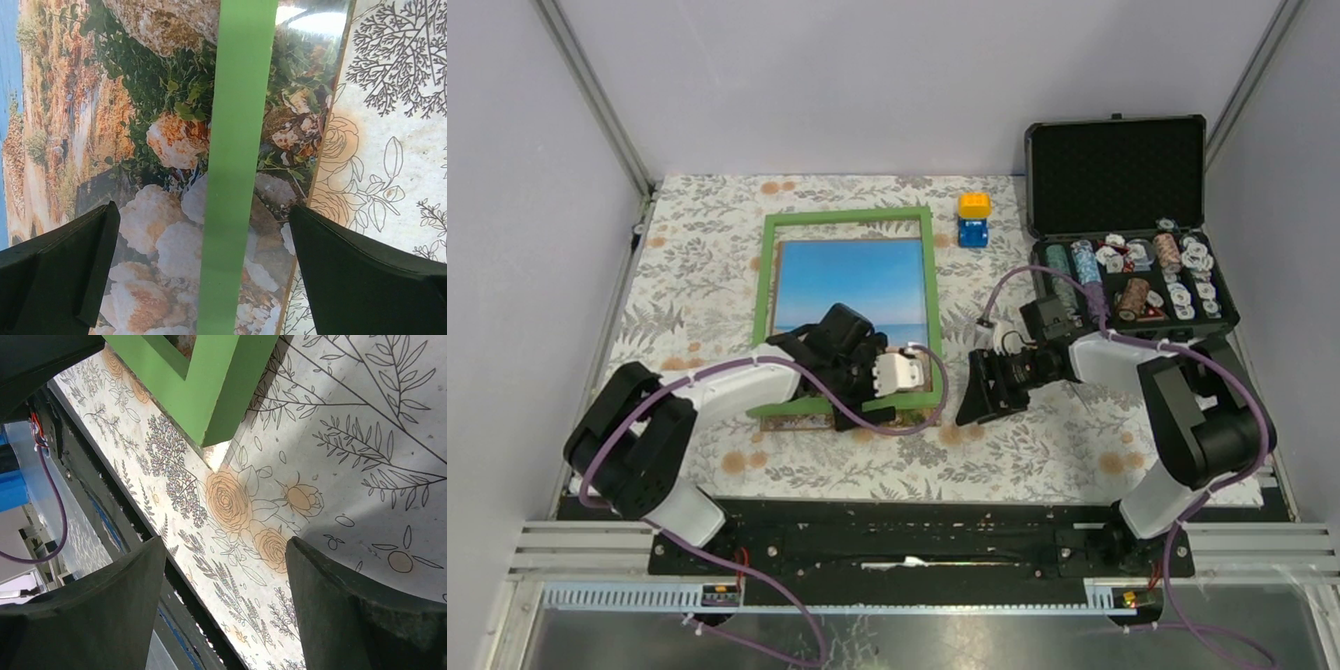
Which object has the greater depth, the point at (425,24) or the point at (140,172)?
the point at (140,172)
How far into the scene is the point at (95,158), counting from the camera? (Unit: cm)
16.5 cm
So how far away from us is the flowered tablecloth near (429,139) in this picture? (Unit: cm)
14.3 cm
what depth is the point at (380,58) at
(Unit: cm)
13.5 cm
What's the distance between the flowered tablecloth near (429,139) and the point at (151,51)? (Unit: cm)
13.6 cm
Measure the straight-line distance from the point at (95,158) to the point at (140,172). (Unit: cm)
2.7 cm
